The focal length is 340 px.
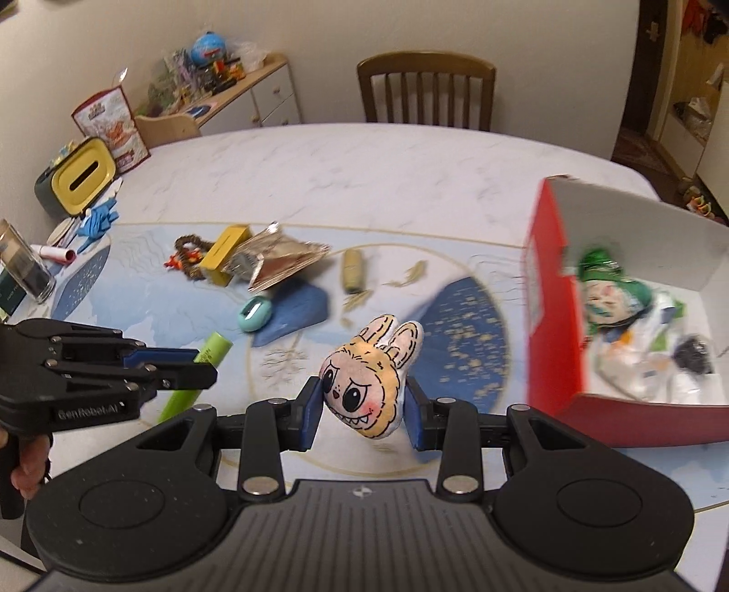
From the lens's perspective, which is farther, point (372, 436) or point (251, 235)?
point (251, 235)

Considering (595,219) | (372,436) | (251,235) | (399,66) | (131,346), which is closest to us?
(372,436)

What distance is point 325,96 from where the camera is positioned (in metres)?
1.16

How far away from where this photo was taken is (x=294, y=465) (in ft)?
0.82

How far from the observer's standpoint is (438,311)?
1.064 ft

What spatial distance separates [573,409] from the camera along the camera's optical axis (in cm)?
16.5

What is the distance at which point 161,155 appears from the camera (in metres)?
0.69

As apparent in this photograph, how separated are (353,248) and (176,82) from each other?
1.01m

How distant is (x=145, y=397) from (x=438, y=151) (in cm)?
51.5

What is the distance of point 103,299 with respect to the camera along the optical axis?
0.40 meters

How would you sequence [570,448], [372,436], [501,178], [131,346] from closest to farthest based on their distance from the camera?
[570,448]
[372,436]
[131,346]
[501,178]

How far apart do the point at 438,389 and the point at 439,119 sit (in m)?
1.09

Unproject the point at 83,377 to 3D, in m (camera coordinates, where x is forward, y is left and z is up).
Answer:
(0.128, 0.142, -0.038)

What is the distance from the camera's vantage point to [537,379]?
0.24 m

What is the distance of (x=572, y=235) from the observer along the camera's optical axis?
0.30 meters

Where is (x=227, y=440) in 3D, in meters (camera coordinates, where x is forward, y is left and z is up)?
(0.085, 0.038, -0.038)

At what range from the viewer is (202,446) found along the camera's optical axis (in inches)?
2.67

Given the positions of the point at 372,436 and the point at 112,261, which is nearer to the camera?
the point at 372,436

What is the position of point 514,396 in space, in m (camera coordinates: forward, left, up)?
(0.263, -0.130, -0.079)

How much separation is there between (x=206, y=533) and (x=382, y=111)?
4.153 feet

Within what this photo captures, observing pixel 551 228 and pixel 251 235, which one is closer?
pixel 551 228

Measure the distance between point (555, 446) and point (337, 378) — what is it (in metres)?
0.09

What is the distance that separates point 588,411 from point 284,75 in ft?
4.40
